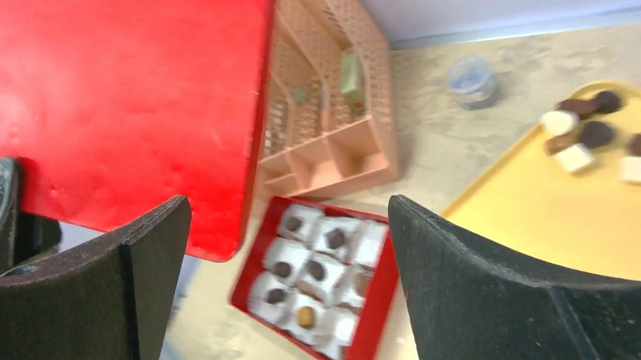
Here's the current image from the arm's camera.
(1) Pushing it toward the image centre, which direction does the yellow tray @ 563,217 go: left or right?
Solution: Left.
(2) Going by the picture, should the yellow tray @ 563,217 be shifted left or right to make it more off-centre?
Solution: Right.
